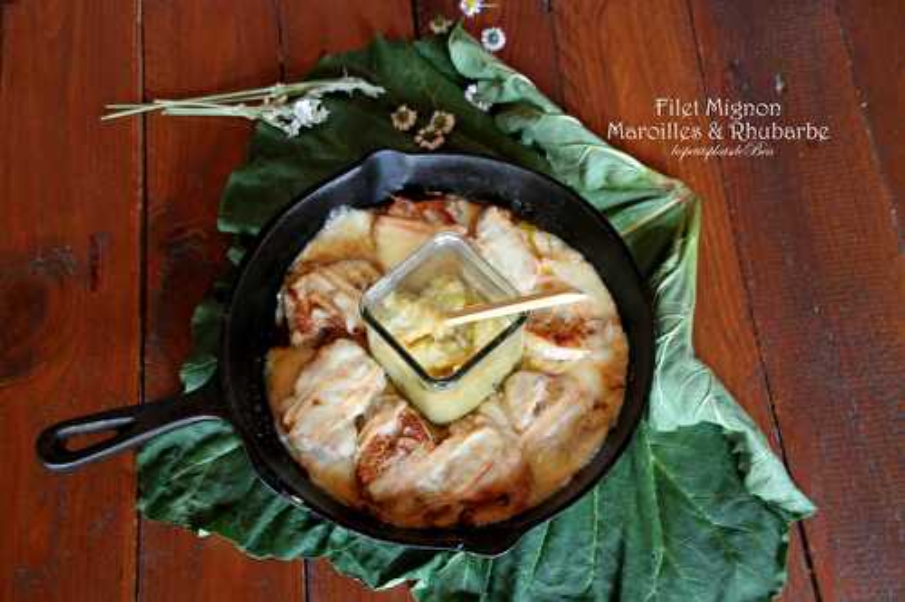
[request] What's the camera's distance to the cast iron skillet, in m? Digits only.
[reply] 0.960
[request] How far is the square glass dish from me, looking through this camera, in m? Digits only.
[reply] 0.906
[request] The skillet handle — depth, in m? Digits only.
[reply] 0.871
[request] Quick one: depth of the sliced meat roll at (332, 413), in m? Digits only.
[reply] 0.906
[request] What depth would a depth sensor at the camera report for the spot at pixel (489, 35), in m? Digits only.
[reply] 1.134
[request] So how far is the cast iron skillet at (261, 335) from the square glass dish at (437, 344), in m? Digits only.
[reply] 0.129
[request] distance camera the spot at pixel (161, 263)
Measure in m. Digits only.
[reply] 1.059
